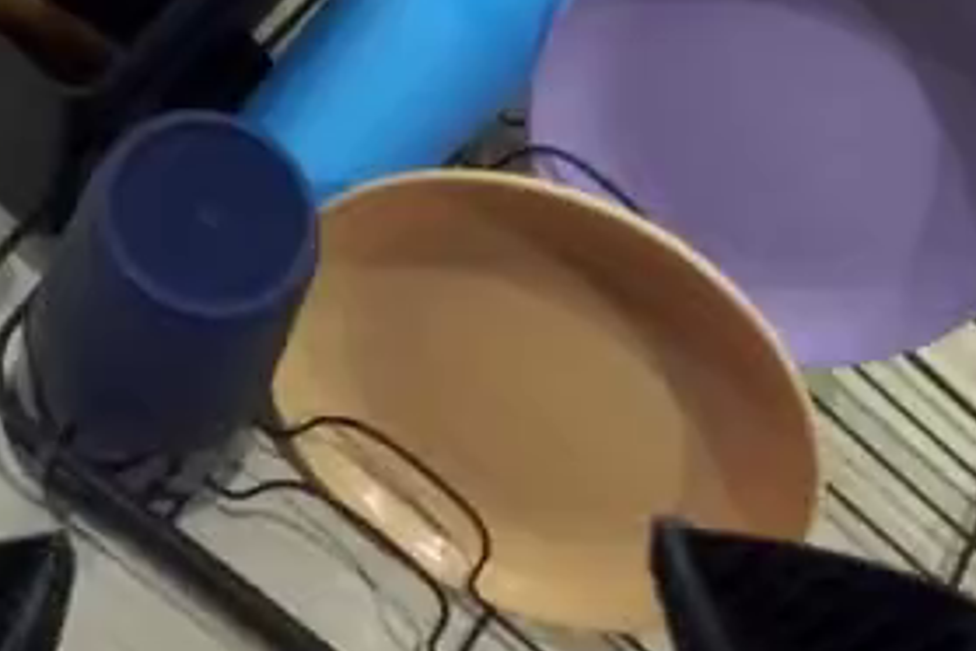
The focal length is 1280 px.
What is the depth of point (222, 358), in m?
0.303
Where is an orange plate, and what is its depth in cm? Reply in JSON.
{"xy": [557, 386], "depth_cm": 38.6}
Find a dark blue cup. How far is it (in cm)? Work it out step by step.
Position in the image: (173, 271)
Edges: (53, 248), (280, 349)
Span in pixels = sqrt((280 - 53)**2 + (349 - 248)**2) = 248 px
Real span ~ 6.0 cm
Depth = focal length * real span / span in pixels = 1280 * 6.0 / 248 = 31.0 cm
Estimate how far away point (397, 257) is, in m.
0.377
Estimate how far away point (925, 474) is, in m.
0.550
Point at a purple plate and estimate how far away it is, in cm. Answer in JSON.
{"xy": [802, 71], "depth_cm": 42.8}
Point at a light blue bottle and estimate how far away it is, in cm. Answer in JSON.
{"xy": [414, 5], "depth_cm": 41.5}
